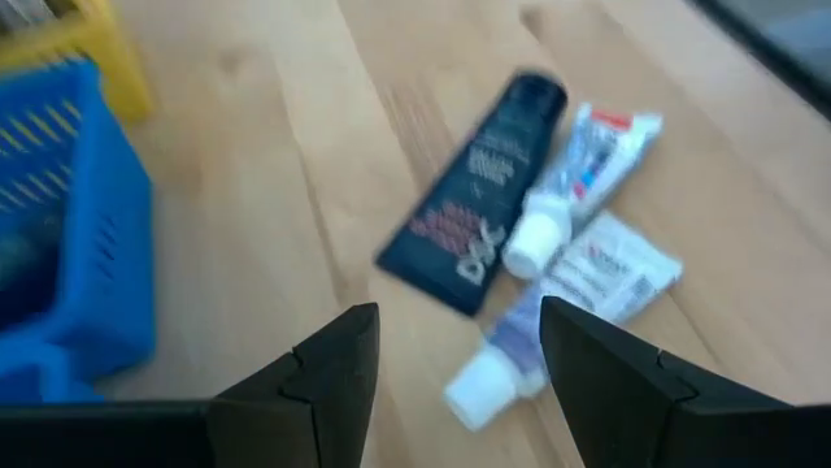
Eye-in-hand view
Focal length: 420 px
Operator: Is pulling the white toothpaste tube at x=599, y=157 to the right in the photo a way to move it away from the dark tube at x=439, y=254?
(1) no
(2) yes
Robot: (2)
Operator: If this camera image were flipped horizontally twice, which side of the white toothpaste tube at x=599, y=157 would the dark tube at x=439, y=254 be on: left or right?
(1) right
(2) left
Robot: (2)
